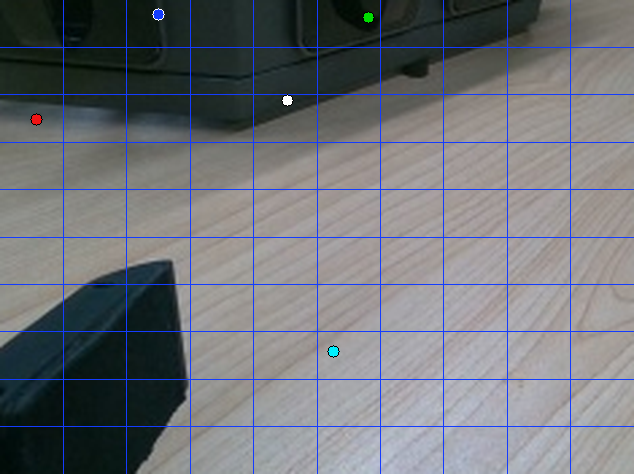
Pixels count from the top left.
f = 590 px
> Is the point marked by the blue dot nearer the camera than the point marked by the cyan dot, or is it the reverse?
point marked by the cyan dot
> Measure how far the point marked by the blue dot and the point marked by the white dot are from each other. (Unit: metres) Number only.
0.072
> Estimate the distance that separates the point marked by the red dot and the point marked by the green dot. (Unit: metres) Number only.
0.168
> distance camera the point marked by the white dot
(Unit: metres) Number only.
0.297
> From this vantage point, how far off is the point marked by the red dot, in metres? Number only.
0.302
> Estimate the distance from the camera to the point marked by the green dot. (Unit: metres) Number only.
0.287
